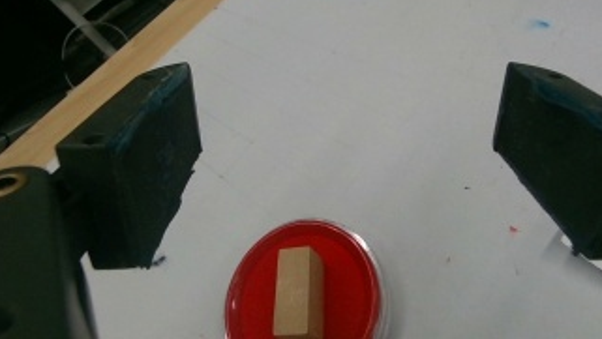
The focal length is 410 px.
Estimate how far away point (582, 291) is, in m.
0.170
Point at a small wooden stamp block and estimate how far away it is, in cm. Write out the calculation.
Location: (297, 291)
Endpoints: (276, 293), (321, 293)
Size in the image = 321 - 276 = 45 px
True size ≈ 2.0 cm
Distance = focal length × true size / size in the image = 410 × 2.0 / 45 = 18.2 cm
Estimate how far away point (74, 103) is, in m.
0.402
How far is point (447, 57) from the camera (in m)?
0.267
